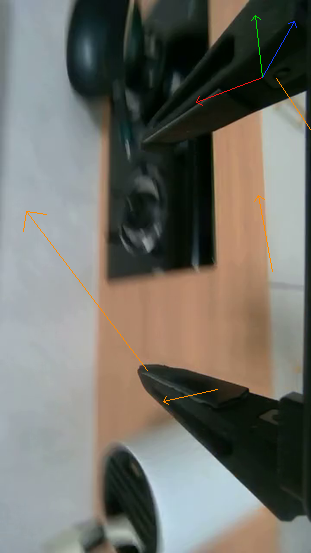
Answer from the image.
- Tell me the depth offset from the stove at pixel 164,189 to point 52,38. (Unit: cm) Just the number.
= 26.8
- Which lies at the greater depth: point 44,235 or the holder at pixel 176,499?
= point 44,235
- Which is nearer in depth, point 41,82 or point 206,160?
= point 206,160
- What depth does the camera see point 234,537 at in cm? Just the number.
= 45.3
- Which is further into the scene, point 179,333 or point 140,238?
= point 140,238
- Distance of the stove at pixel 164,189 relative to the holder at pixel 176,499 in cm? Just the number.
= 57.2
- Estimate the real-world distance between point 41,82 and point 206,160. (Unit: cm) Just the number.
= 68.5
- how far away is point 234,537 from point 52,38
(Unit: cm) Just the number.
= 138.2
